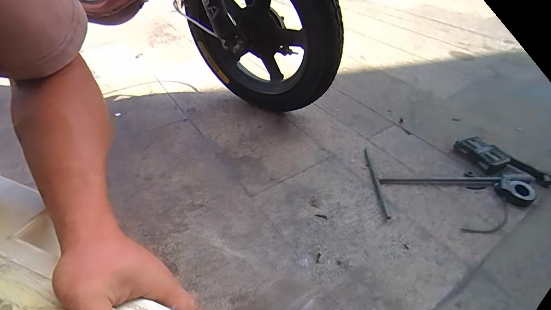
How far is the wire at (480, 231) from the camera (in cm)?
49.1
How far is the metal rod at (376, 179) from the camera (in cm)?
55.4
